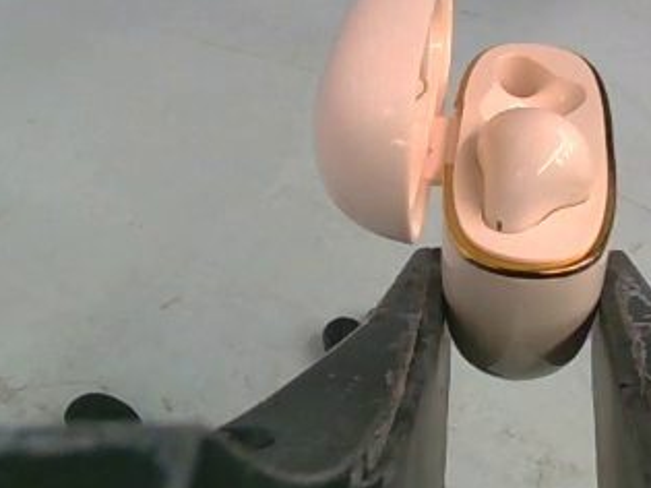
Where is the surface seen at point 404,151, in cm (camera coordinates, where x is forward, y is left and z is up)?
(10.4, -0.9, 1.1)

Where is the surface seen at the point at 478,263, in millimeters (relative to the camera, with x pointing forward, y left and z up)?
(108, -19, -2)

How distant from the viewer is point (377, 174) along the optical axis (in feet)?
0.347

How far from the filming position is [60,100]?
1.254 ft

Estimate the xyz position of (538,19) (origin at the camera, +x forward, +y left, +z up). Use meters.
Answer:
(0.397, -0.097, 0.104)

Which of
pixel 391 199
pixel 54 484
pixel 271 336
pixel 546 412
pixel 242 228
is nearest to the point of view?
pixel 54 484

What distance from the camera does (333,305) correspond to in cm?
31.5

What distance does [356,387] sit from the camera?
0.304 feet

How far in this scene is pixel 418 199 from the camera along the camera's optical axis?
11.1 centimetres

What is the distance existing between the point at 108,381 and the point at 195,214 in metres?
0.068

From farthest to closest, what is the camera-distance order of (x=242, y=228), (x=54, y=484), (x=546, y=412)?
1. (x=242, y=228)
2. (x=546, y=412)
3. (x=54, y=484)

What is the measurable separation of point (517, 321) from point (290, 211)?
0.763 ft

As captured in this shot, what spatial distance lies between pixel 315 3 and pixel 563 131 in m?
0.320

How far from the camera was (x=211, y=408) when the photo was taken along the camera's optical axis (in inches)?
11.66

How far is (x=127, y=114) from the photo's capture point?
375 millimetres

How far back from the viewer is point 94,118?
1.230ft

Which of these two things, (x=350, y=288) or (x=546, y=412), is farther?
(x=350, y=288)

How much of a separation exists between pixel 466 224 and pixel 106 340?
8.82 inches

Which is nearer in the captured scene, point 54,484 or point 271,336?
point 54,484

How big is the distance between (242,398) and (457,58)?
0.175 m

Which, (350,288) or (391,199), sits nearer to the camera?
(391,199)

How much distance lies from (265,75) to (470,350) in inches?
10.92

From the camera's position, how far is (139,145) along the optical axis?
0.364 meters
